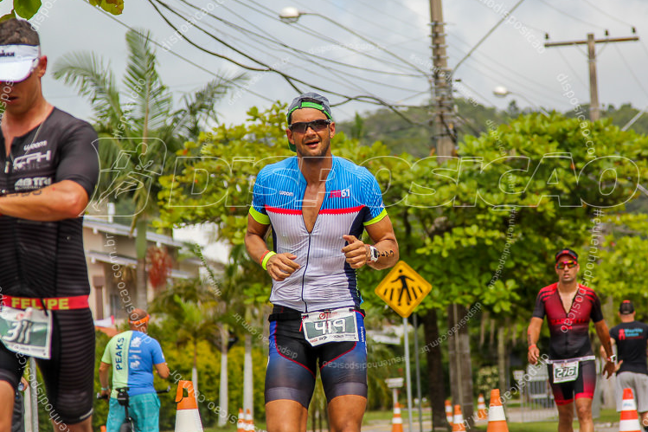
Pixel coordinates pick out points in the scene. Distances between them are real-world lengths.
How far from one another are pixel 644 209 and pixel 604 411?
36.2 metres

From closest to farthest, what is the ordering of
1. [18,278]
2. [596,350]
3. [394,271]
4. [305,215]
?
[18,278] < [305,215] < [394,271] < [596,350]

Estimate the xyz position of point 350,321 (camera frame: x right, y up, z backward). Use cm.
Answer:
(14, -56, -525)

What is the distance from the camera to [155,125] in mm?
19952

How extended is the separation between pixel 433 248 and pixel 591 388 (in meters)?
7.37

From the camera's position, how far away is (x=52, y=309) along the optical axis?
407 cm

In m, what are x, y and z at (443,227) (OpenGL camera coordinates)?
(2.03, -0.19, -16.67)

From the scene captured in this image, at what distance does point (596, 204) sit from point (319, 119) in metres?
11.8

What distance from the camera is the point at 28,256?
4043 mm

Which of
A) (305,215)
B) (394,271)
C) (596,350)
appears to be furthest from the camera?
(596,350)

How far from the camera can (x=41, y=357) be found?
13.4 ft

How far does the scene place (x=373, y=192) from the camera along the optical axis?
5419 mm

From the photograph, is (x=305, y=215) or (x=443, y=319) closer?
(x=305, y=215)

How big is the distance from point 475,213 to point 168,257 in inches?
754

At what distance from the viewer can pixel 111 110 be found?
20981 millimetres

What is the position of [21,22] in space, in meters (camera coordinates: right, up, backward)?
(-1.28, 0.81, -4.17)

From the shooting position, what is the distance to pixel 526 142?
15332mm

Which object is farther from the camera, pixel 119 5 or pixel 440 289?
pixel 440 289

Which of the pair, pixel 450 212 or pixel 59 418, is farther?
pixel 450 212

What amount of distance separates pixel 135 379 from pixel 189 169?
6861 mm

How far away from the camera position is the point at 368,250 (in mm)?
5029

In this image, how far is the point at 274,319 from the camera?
5434 mm

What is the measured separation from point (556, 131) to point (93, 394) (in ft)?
40.5
